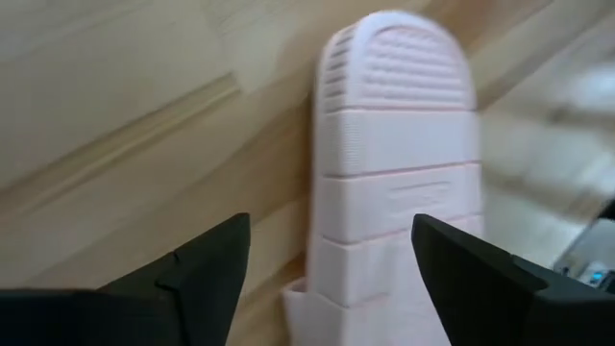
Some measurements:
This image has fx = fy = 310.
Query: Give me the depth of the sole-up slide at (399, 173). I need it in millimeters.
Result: Around 133 millimeters.
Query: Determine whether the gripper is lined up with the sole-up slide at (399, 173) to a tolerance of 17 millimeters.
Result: No.
